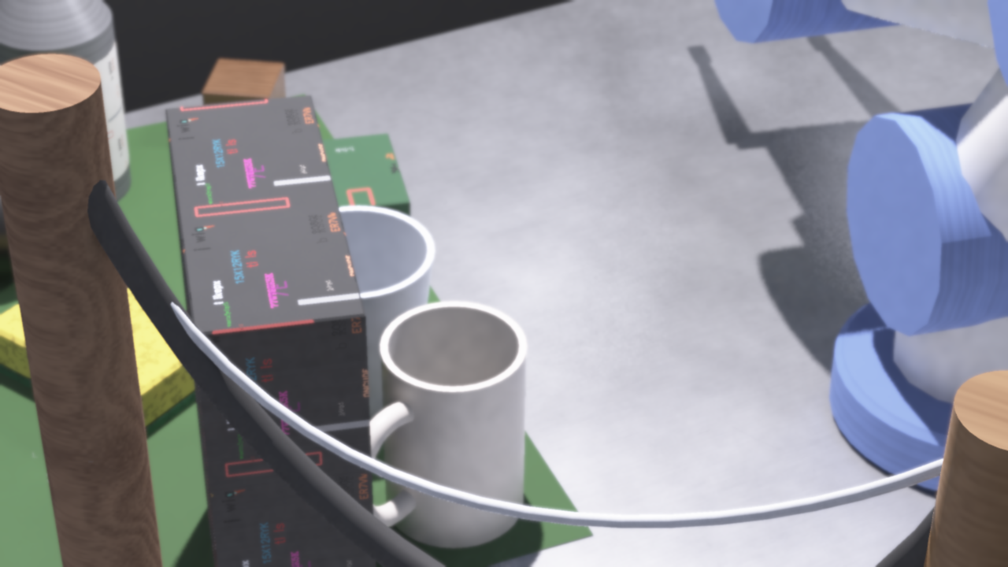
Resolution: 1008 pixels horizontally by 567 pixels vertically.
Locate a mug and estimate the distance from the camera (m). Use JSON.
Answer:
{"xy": [452, 420], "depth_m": 0.870}

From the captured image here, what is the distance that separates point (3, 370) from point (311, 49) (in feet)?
2.18

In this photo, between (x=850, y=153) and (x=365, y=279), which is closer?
(x=365, y=279)

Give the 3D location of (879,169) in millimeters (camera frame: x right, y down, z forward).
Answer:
(175, -53, 919)

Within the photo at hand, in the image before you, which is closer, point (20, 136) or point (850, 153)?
point (20, 136)

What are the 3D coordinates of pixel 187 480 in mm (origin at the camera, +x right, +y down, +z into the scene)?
(-152, 95, 951)

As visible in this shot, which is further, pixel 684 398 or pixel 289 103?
pixel 684 398

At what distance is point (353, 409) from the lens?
2.356 feet

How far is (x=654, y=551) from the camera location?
91.6cm

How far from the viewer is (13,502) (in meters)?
0.94

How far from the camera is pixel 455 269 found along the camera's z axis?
3.597 ft

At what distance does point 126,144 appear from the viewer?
1145 millimetres

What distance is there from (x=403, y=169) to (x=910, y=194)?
37.9 centimetres

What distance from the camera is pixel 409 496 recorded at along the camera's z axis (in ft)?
2.96

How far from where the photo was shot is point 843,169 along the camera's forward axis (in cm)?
118.4

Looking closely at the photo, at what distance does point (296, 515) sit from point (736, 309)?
0.39 metres

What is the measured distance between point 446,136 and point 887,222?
1.203ft

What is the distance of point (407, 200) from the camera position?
1.10 meters
